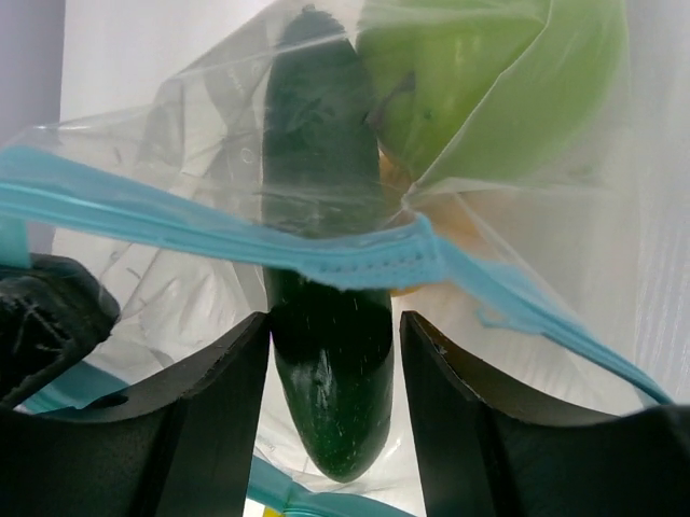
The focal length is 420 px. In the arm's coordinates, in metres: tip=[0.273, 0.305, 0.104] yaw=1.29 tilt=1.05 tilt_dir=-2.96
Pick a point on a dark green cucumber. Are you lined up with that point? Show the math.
Dark green cucumber: at (331, 333)
Spot straight below the gripper: (334, 319)
Error right in the picture: about 0.013 m
Error up in the picture: about -0.001 m
Picture right, in the arm's axes = (cos(yaw), sin(yaw)) = (cos(1.29), sin(1.29)) = (0.277, 0.961)
Picture up, in the arm's axes = (-sin(yaw), cos(yaw)) = (-0.961, 0.277)
Move = error right * picture right + error up * picture up = 0.013 * (0.277, 0.961) + (-0.001) * (-0.961, 0.277) = (0.005, 0.012) m
New position = tip + move = (0.273, 0.305) + (0.005, 0.012) = (0.278, 0.317) m
Distance to move = sqrt(0.005^2 + 0.012^2) = 0.013 m
Lined up (within 0.02 m)? 0.013 < 0.02, so yes
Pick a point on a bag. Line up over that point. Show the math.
Bag: at (492, 214)
Spot straight below the gripper: (334, 319)
Error right in the picture: about 0.028 m
Error up in the picture: about 0.044 m
Picture right, in the arm's axes = (cos(yaw), sin(yaw)) = (cos(1.29), sin(1.29)) = (0.277, 0.961)
Picture up, in the arm's axes = (-sin(yaw), cos(yaw)) = (-0.961, 0.277)
Move = error right * picture right + error up * picture up = 0.028 * (0.277, 0.961) + 0.044 * (-0.961, 0.277) = (-0.035, 0.039) m
New position = tip + move = (0.273, 0.305) + (-0.035, 0.039) = (0.238, 0.344) m
Distance to move = sqrt((-0.035)^2 + 0.039^2) = 0.052 m
Lined up before the move (within 0.02 m)? 0.052 >= 0.02, so no
